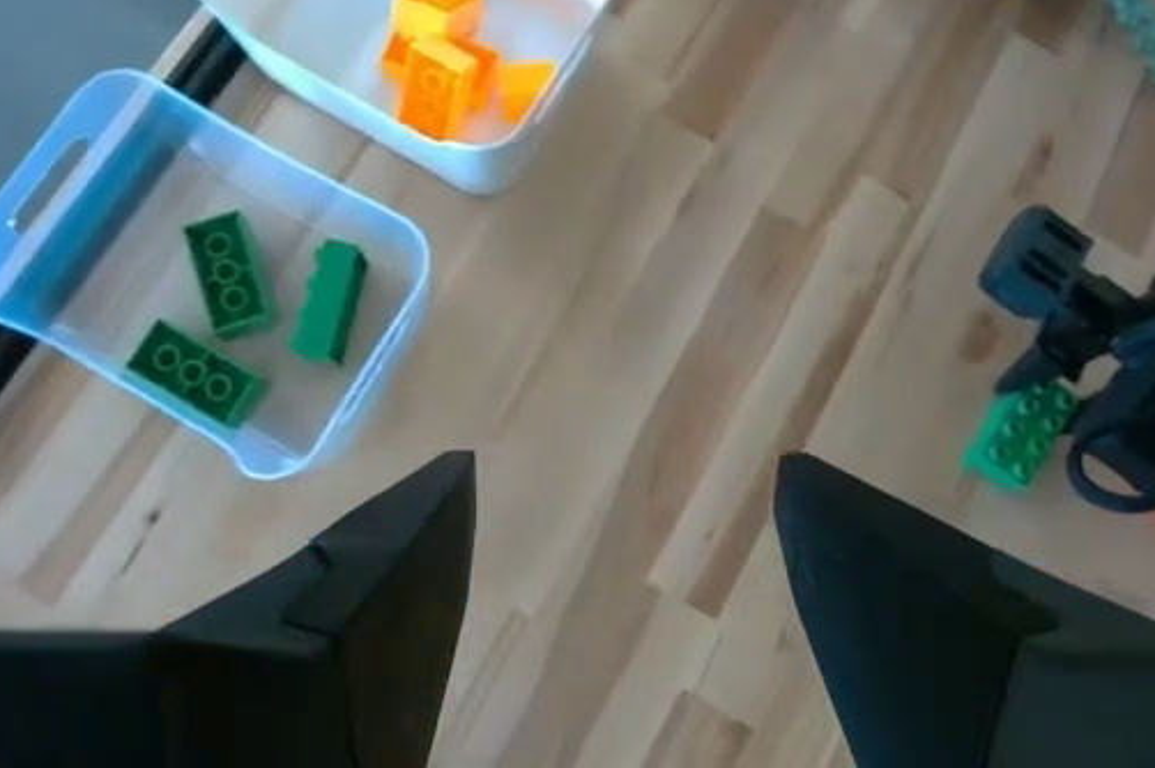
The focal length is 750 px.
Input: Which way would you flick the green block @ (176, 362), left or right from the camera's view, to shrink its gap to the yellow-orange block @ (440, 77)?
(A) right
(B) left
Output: A
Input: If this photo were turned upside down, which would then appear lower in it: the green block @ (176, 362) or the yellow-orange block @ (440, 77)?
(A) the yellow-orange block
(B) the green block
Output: A
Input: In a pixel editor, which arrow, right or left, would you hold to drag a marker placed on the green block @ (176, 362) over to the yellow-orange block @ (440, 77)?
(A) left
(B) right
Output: B
